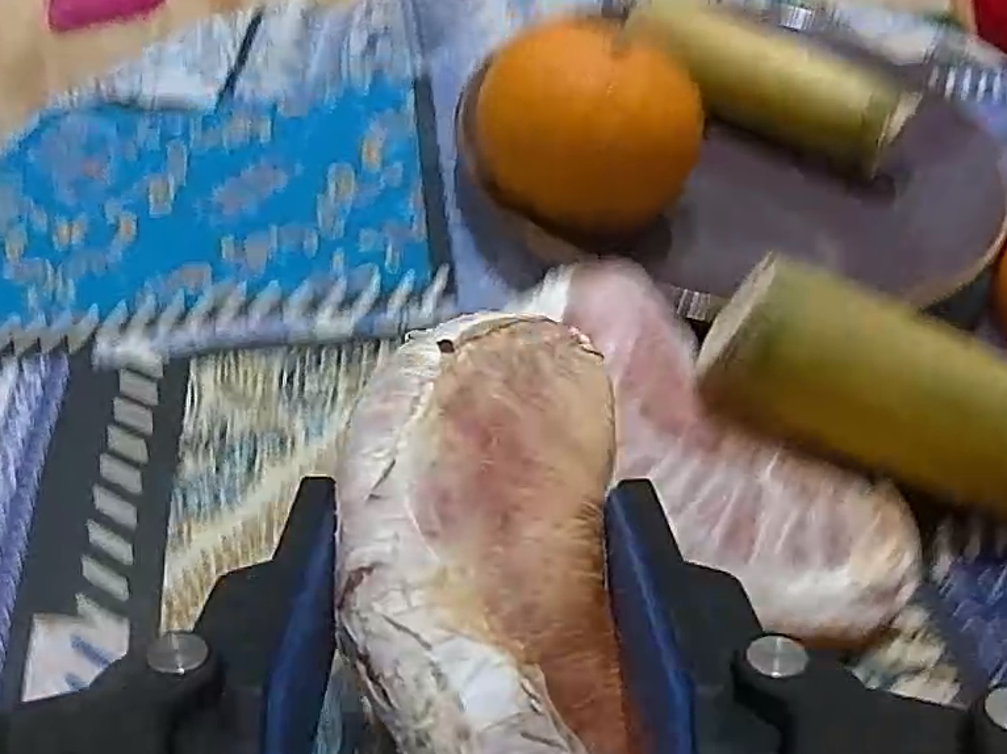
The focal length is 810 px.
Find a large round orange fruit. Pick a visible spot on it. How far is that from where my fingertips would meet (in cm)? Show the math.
Where the fingertips would meet: at (480, 509), depth ≈ 13.1 cm
Large round orange fruit: at (584, 117), depth ≈ 20.8 cm
Ahead = object depth − fingertip depth = 20.8 − 13.1 = 7.7 cm
Right of the fingertips ≈ 2.7 cm
Down from the fingertips ≈ -8.2 cm
Straight-line distance = √(ahead² + right² + down²) = √(7.7² + 2.7² + (-8.2)²) = 11.6 cm
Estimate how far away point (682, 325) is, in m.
0.199
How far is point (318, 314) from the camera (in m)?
0.231
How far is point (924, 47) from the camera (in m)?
0.328
